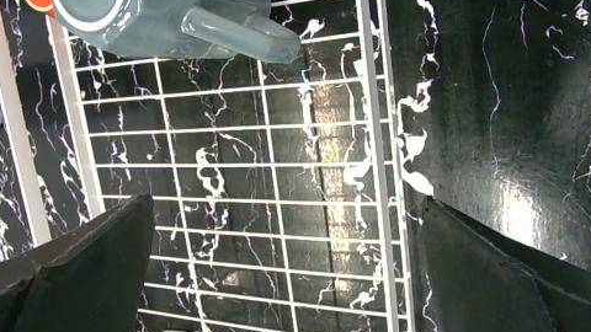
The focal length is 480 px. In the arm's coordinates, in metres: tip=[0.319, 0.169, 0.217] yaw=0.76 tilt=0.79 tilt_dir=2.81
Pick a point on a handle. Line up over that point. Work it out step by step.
Handle: pixel (261, 38)
Spot straight below the gripper: (370, 152)
Gap right in the picture: about -0.058 m
Gap up in the picture: about 0.057 m
Picture right, in the arm's axes = (cos(yaw), sin(yaw)) = (cos(0.76), sin(0.76)) = (0.725, 0.689)
Picture up, in the arm's axes = (-sin(yaw), cos(yaw)) = (-0.689, 0.725)
Move = gap right * picture right + gap up * picture up = -0.058 * (0.725, 0.689) + 0.057 * (-0.689, 0.725) = (-0.081, 0.001) m
Goal = tip + move = (0.319, 0.169) + (-0.081, 0.001) = (0.238, 0.170) m
Length of the move = sqrt((-0.081)^2 + 0.001^2) = 0.081 m
Already lined up (within 0.02 m)? 0.081 >= 0.02, so no
